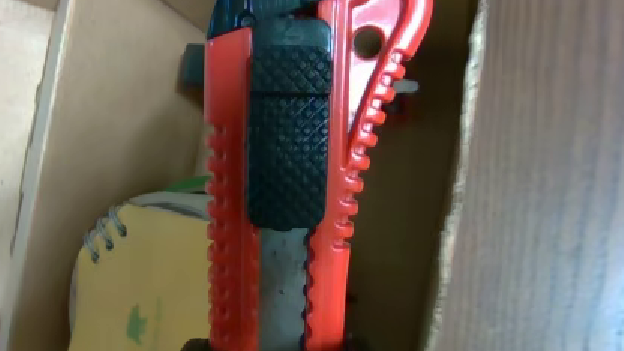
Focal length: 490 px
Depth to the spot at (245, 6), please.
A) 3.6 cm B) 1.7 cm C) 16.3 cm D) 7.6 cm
D) 7.6 cm
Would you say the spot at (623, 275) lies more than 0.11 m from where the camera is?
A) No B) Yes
B) Yes
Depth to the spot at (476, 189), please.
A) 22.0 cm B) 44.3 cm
A) 22.0 cm
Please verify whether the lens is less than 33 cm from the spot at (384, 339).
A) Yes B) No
A) Yes
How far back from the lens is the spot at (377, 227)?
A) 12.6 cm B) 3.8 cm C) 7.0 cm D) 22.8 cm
D) 22.8 cm
